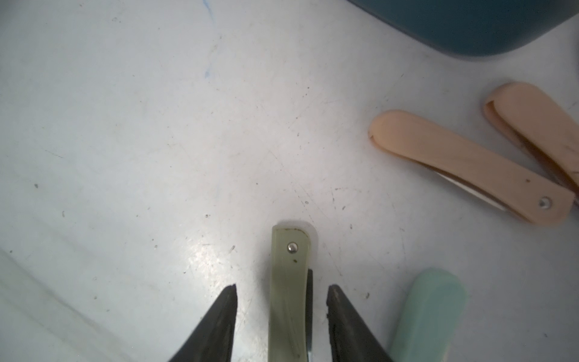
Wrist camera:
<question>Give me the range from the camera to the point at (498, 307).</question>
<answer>104 mm.</answer>
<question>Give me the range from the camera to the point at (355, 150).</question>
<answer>120 mm.</answer>
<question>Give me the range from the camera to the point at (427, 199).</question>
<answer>113 mm.</answer>
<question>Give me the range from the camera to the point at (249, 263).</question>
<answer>117 mm.</answer>
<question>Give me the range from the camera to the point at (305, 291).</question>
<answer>103 mm.</answer>
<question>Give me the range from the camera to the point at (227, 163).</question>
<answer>125 mm.</answer>
